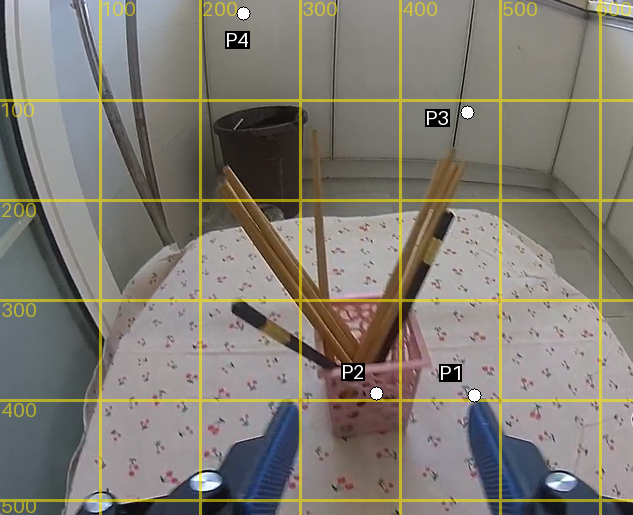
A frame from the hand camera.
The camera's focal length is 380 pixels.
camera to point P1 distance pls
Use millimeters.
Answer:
319
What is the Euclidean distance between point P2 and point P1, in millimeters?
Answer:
123
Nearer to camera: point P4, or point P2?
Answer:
point P2
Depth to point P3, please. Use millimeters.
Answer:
1113
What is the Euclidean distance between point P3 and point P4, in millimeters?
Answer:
770
